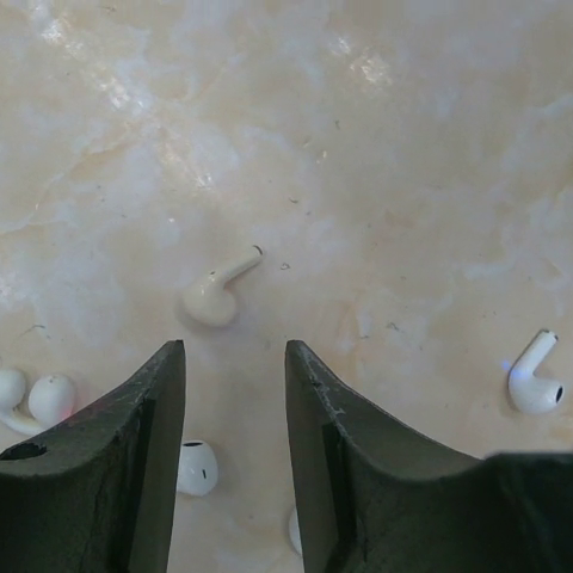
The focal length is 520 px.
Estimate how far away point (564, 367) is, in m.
0.200
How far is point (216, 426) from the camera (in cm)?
18.5
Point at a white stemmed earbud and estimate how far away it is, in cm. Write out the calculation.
Position in the image: (197, 458)
Endpoints: (197, 441), (197, 496)
Apparent size = 496 - 441 = 55 px
Actual size ≈ 1.9 cm
Depth = focal length · actual size / apparent size = 520 · 1.9 / 55 = 18.0 cm
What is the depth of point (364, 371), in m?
0.190
